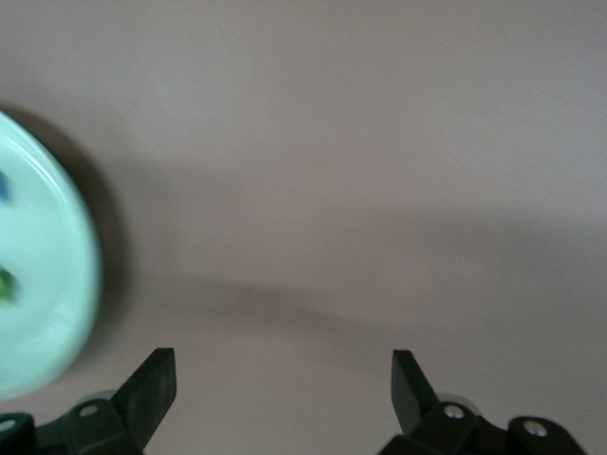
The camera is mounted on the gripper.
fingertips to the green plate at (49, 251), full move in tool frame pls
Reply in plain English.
Your fingertips get to the green plate at (49, 251) if you move the hand 16.2 cm left, 4.2 cm up and 8.3 cm forward.

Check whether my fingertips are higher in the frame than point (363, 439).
Yes.

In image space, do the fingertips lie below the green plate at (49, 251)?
Yes.

